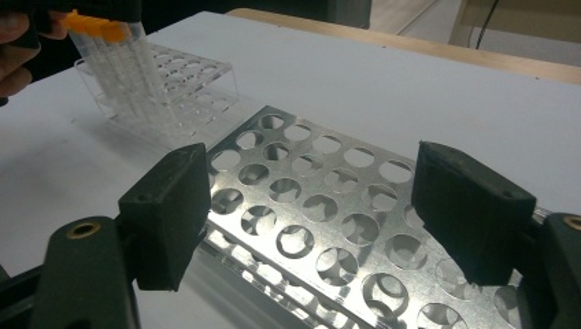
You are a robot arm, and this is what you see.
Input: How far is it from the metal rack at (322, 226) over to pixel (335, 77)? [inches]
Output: 11.6
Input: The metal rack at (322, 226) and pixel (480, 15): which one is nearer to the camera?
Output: metal rack at (322, 226)
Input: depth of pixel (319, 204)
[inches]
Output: 6.5
